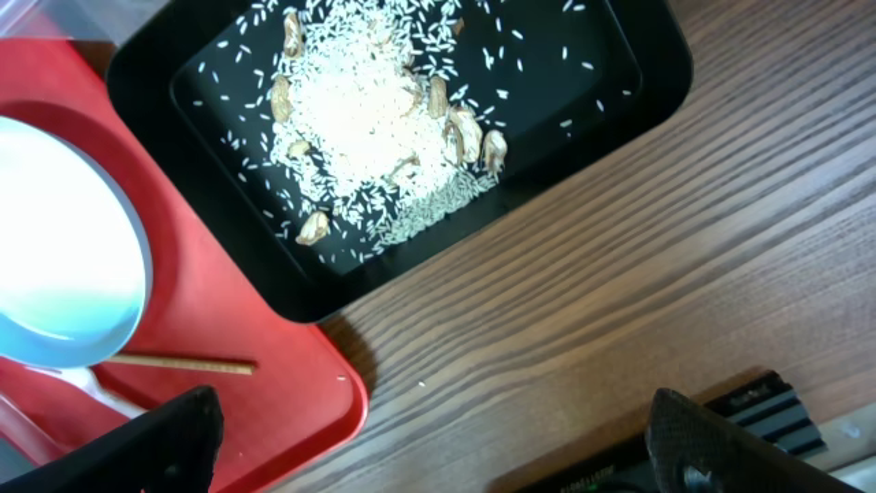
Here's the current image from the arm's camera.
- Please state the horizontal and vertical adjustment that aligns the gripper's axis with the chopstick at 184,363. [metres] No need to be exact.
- 0.20 m to the left, then 0.15 m down
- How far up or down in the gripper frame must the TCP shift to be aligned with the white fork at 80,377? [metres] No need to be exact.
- 0.17 m down
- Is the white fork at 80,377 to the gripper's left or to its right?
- left
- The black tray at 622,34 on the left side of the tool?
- no
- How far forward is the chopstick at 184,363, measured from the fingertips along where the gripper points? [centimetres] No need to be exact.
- 20 cm
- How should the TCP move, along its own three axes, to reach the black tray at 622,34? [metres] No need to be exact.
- 0.10 m to the right, then 0.08 m up, then 0.20 m forward
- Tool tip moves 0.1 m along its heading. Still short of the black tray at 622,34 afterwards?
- yes
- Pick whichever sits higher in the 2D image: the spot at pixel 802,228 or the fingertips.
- the spot at pixel 802,228
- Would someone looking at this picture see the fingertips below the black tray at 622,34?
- yes
